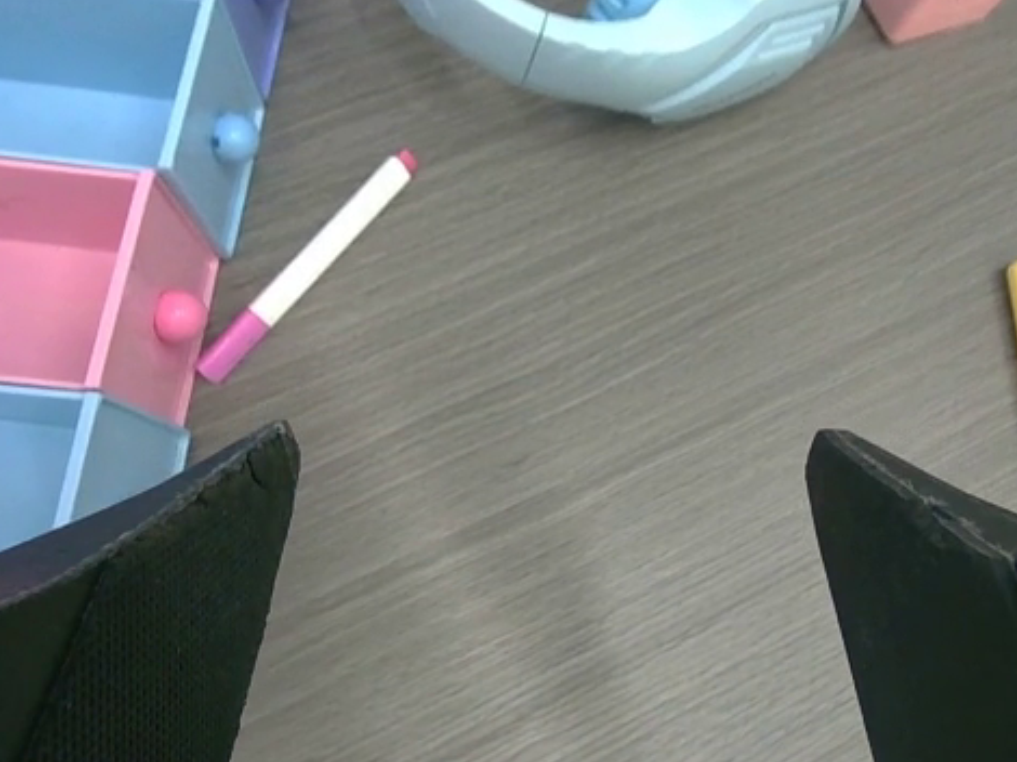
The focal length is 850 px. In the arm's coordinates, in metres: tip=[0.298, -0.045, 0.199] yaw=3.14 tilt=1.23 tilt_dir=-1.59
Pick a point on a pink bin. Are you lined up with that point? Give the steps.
Pink bin: pixel (31, 273)
Spot straight below the gripper: (538, 554)
Gap right in the picture ≈ -0.201 m
Gap up in the picture ≈ 0.106 m
Picture right, in the arm's axes = (cos(yaw), sin(yaw)) = (cos(3.14), sin(3.14)) = (-1.000, 0.002)
Picture up, in the arm's axes = (-sin(yaw), cos(yaw)) = (-0.002, -1.000)
Move = gap right × picture right + gap up × picture up = -0.201 × (-1.000, 0.002) + 0.106 × (-0.002, -1.000) = (0.201, -0.106) m
Goal = tip + move = (0.298, -0.045) + (0.201, -0.106) = (0.499, -0.151) m
Distance to move = √(0.201² + (-0.106)²) = 0.227 m
Lined up (within 0.02 m)? 0.227 ≥ 0.02, so no
